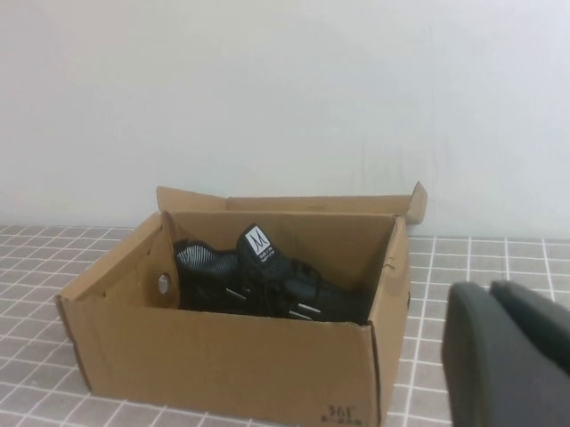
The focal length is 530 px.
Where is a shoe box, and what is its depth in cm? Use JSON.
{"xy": [286, 371], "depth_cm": 48.5}
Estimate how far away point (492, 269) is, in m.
0.700
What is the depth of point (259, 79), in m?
0.804
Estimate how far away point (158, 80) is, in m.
0.861
